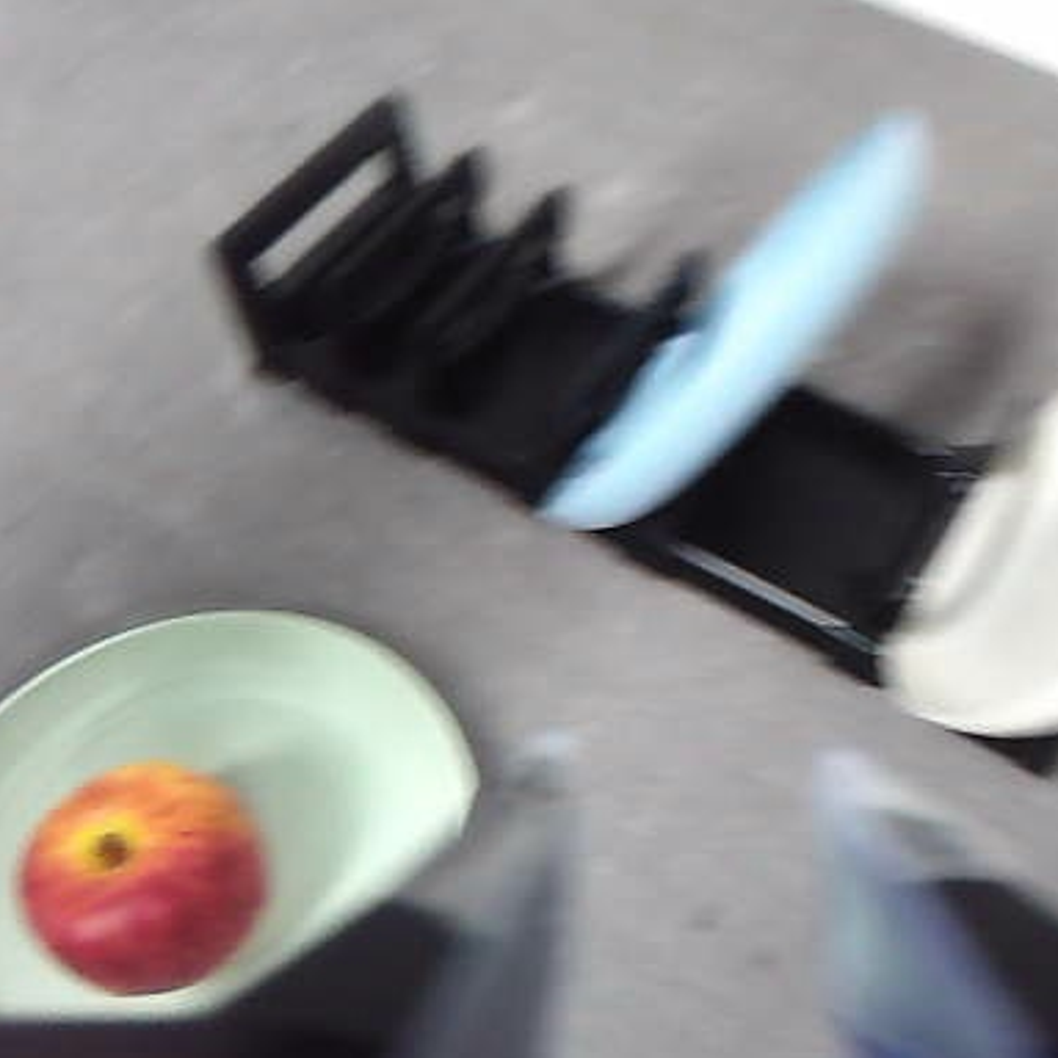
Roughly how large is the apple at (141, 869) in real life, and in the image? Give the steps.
Real size ≈ 7.2 cm
Endpoints: (68, 796), (228, 956)
Apparent size = sqrt((228 - 68)^2 + (956 - 796)^2) = 226 px
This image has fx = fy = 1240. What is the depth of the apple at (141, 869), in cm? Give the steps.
Depth = focal length * real size / apparent size = 1240 * 7.2 / 226 = 39.5 cm
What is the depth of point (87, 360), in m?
0.58
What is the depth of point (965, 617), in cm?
49.5
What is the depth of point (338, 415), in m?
0.57
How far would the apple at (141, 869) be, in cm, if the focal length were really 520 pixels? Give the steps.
Depth = focal length * real size / apparent size = 520 * 7.2 / 226 = 16.6 cm
